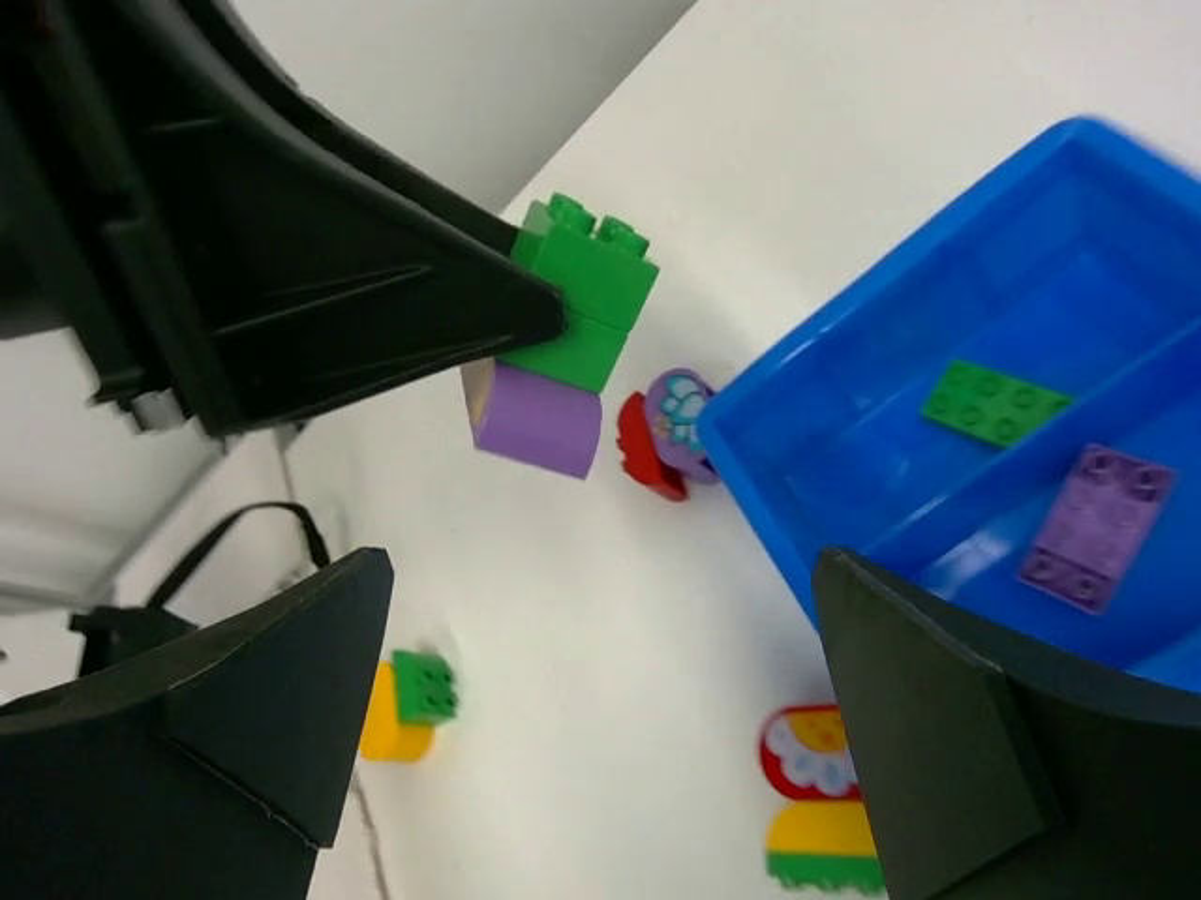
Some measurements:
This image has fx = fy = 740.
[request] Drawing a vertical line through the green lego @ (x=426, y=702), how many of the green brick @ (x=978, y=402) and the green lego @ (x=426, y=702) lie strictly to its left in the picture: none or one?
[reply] none
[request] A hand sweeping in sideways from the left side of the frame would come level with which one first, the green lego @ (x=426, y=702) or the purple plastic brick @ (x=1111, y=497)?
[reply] the green lego
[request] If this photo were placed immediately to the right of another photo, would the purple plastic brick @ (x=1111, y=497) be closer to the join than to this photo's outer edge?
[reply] no
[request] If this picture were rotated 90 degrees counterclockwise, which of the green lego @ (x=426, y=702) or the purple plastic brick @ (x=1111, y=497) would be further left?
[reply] the purple plastic brick
